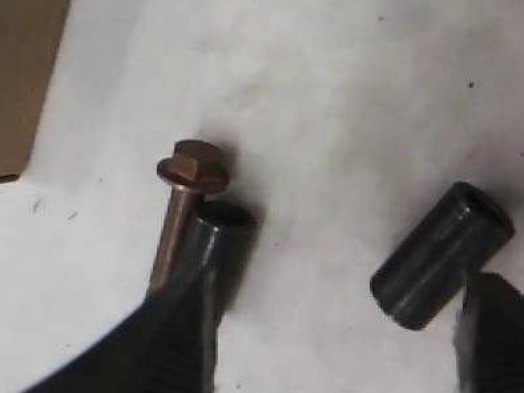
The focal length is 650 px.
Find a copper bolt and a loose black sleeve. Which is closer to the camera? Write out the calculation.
Copper bolt: at (181, 200), depth ≈ 18.0 cm
Loose black sleeve: at (444, 256), depth ≈ 14.8 cm
Compare the depths: 14.8 < 18.0
Answer: loose black sleeve
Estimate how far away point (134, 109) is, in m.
0.203
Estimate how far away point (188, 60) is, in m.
0.193
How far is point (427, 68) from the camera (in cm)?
16.1
